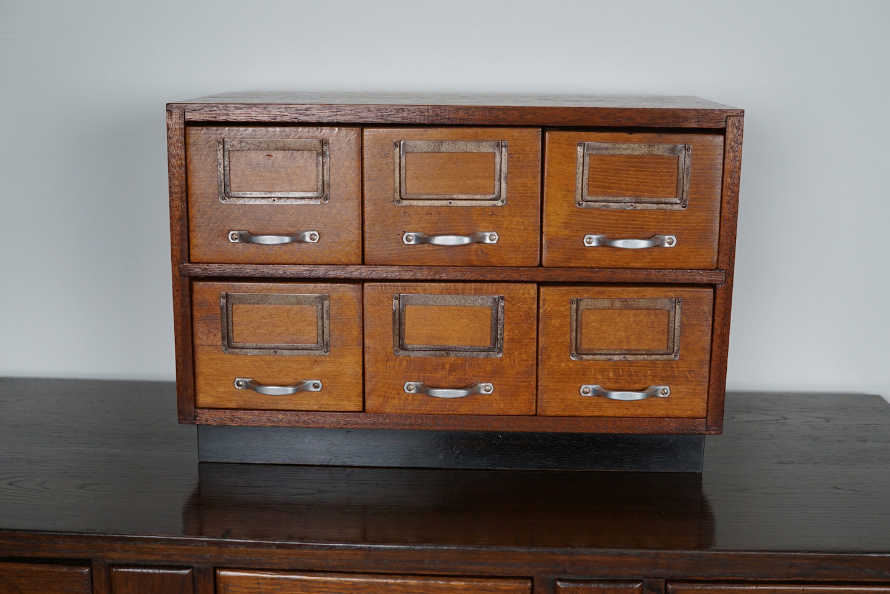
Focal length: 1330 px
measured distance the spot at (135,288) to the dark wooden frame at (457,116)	0.5 meters.
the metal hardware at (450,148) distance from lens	1.2 meters.
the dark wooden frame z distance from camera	1.2 meters.
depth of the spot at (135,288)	1.5 meters.
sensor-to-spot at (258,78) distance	1.4 meters.
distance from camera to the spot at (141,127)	1.5 meters.
